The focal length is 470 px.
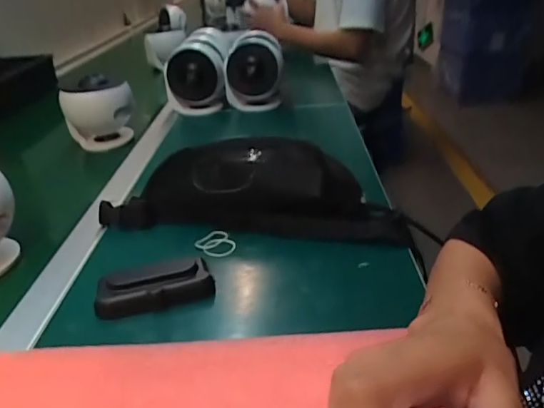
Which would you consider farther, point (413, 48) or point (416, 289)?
point (413, 48)

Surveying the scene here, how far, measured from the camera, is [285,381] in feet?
1.13

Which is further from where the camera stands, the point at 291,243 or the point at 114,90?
the point at 114,90

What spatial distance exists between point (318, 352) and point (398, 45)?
1001mm

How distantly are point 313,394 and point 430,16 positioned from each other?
88.51 inches

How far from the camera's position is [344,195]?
0.52 meters

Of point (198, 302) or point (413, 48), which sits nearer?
point (198, 302)

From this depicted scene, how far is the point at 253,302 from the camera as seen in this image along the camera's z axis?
0.45 m

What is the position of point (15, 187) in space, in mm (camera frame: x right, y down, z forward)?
(-723, -47, 1322)

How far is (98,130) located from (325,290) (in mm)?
591

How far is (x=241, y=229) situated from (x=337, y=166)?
13.2 cm

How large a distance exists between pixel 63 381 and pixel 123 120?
1.945 ft

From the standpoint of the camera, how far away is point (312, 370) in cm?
35.1

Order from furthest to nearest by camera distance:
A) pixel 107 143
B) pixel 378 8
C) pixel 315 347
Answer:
pixel 378 8, pixel 107 143, pixel 315 347

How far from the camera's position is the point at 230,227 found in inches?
21.16

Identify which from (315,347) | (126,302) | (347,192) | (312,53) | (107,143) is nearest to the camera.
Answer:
(315,347)

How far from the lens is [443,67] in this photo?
83.86 inches

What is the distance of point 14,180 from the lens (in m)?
1.30

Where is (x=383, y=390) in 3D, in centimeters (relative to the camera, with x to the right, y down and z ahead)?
(3.7, 6.1, 15.5)

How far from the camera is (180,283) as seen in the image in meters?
0.44

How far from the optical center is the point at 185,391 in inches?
13.42

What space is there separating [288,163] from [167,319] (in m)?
0.21

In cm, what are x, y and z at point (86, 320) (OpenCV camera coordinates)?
(-17.1, 10.7, 43.1)
